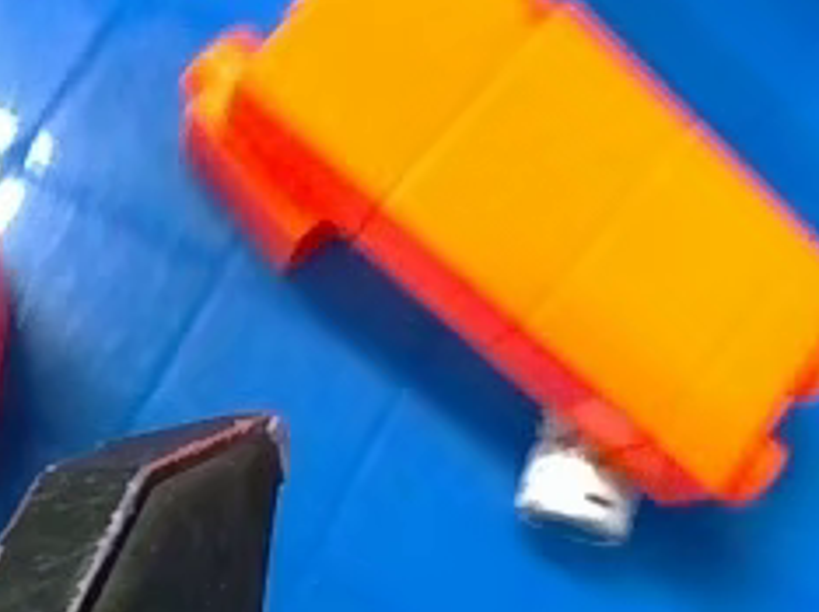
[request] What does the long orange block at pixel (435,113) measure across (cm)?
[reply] Just about 3 cm.
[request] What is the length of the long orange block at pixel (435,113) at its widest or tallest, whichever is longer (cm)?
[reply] It's about 7 cm long.
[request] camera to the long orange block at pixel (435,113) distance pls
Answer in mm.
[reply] I'd say 136 mm.
